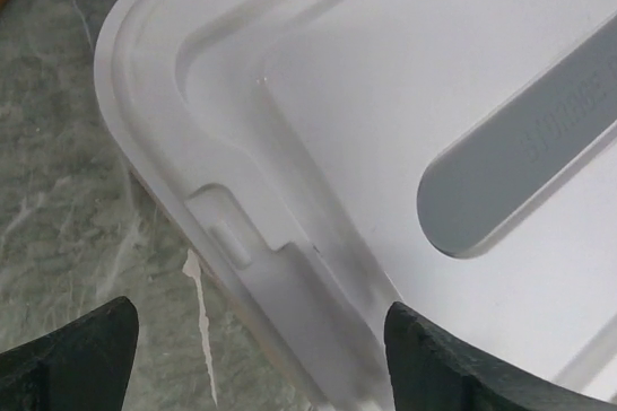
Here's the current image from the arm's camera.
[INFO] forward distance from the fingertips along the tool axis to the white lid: 59mm
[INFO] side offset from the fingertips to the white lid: 10mm right
